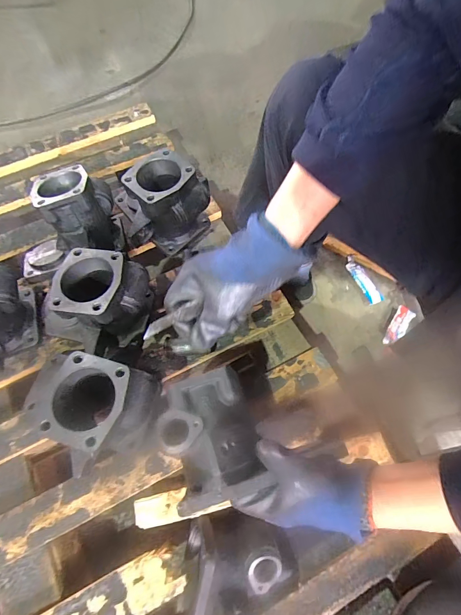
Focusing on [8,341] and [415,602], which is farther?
[8,341]

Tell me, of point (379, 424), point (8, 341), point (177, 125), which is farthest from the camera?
point (177, 125)

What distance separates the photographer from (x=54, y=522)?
442 millimetres

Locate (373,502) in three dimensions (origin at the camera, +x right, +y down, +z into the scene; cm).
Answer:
(13.0, 17.7, 29.7)

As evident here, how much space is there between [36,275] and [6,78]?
0.919m

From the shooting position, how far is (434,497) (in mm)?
277

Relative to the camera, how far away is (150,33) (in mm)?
1216

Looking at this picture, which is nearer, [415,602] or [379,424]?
[415,602]

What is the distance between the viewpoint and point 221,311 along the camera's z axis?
29.6 centimetres

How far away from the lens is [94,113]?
3.219 ft

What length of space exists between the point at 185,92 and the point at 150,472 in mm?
1051

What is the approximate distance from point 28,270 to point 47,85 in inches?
34.75

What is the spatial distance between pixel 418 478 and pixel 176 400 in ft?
0.809

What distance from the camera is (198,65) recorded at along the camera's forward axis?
108.9 cm

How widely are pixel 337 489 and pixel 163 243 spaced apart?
18.60 inches

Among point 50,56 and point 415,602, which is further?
point 50,56

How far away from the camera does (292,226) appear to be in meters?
0.277

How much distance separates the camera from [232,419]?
371 millimetres

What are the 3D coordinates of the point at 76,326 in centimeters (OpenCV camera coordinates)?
(-25.4, 3.2, 54.2)

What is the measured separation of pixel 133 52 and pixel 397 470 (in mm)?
1499

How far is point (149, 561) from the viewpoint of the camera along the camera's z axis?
429 mm

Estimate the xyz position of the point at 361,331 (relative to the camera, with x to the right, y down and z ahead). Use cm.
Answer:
(28.0, 5.1, 69.6)

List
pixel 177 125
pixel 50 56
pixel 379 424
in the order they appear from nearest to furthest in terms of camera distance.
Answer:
pixel 379 424, pixel 177 125, pixel 50 56
